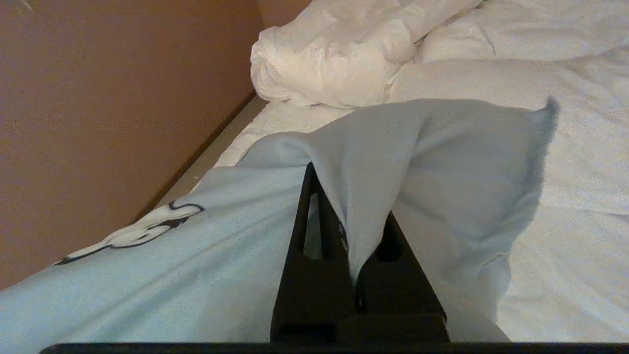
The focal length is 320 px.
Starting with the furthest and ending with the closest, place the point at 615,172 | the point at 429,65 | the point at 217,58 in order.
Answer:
the point at 217,58
the point at 429,65
the point at 615,172

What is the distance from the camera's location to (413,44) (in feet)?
2.924

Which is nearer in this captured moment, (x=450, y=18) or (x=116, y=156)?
(x=450, y=18)

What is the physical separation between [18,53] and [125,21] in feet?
1.449

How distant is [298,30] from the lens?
936 mm

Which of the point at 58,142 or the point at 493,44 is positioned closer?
the point at 493,44

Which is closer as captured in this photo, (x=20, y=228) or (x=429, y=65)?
(x=429, y=65)

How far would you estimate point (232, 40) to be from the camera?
200.0cm

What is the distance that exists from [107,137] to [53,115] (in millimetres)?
220

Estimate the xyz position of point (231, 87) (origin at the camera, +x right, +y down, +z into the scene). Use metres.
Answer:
(-0.547, -0.596, 2.063)

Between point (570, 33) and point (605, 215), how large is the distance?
56.8 centimetres

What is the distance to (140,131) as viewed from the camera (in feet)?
4.946

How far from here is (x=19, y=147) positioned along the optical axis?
1084 mm

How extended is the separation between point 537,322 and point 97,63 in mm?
1624

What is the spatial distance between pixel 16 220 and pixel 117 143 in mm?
458

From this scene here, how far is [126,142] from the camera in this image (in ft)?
4.751

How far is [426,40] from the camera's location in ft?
3.199

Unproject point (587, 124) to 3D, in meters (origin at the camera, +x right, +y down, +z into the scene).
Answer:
(0.513, -0.103, 0.591)

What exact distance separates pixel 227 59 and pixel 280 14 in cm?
55.3

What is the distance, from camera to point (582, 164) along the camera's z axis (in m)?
0.599

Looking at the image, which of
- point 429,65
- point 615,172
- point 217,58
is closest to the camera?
point 615,172

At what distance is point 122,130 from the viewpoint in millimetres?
1419

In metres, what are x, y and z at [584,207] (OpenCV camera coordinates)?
(0.530, 0.057, 0.620)
